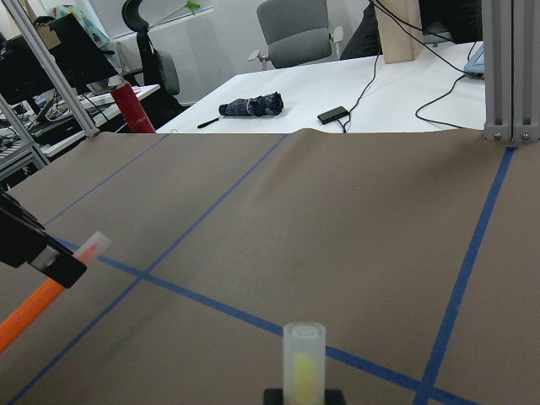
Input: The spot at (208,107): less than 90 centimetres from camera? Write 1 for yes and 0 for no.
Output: 0
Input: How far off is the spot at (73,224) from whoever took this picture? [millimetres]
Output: 789 millimetres
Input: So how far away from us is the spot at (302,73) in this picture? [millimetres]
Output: 1415 millimetres
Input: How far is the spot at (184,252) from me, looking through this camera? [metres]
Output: 0.576 metres
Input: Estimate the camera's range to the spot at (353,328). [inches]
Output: 14.8 inches
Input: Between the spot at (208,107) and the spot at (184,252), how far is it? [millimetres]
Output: 991 millimetres
